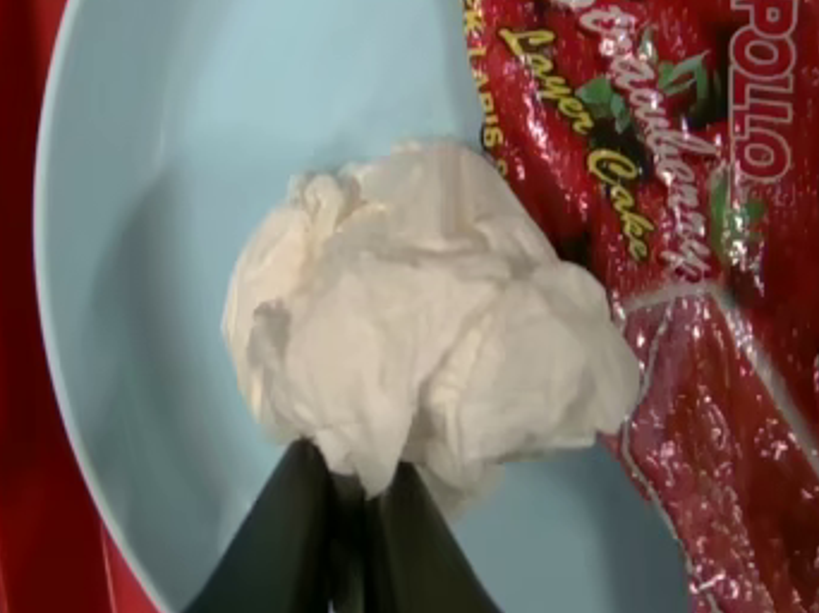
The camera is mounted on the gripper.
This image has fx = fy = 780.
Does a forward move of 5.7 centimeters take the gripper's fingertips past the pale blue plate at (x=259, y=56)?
Yep.

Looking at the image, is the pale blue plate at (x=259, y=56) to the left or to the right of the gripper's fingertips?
left

